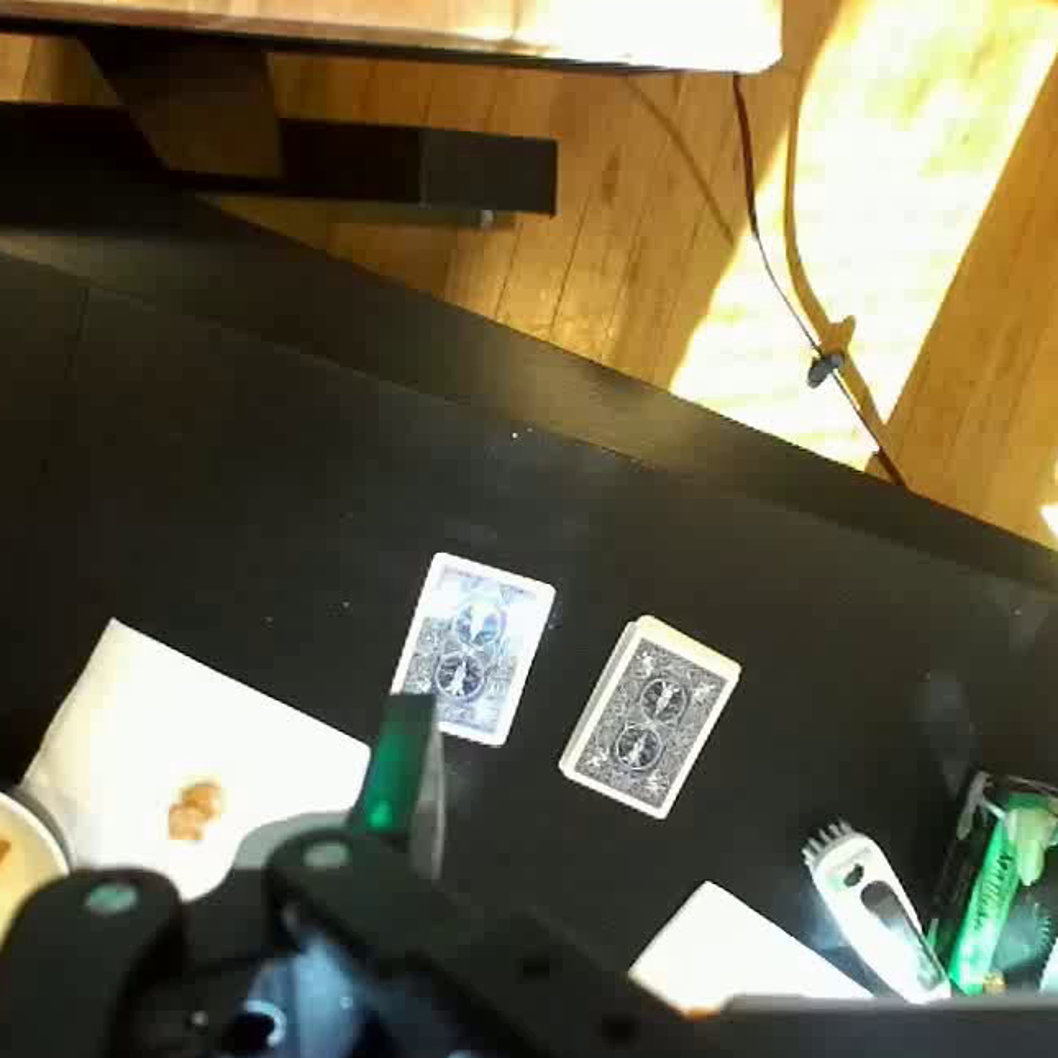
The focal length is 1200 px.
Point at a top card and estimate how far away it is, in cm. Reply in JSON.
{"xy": [481, 612], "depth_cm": 61.7}
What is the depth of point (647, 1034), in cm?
8.5
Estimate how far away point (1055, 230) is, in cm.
152.7
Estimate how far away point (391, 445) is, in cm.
59.4
